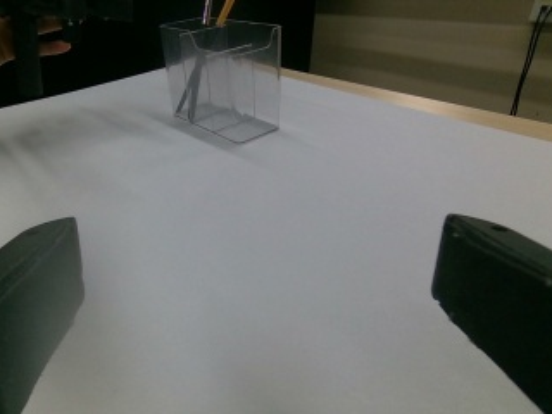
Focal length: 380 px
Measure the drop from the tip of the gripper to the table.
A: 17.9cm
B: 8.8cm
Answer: B
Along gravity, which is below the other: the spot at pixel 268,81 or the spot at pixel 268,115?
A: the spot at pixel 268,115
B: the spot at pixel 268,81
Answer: A
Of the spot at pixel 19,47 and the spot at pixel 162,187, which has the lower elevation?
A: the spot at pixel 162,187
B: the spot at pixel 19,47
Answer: A
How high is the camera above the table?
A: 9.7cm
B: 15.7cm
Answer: B
